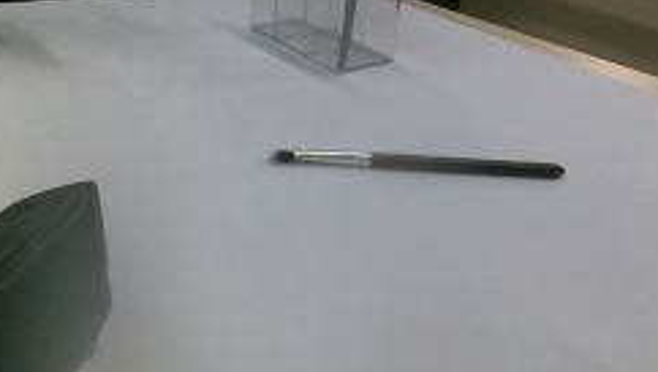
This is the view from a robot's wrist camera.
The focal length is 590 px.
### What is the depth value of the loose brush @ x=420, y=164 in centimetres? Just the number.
30.8

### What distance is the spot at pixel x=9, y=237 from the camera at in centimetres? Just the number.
6.6

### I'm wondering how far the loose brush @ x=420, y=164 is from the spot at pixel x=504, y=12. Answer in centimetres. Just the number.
154.3

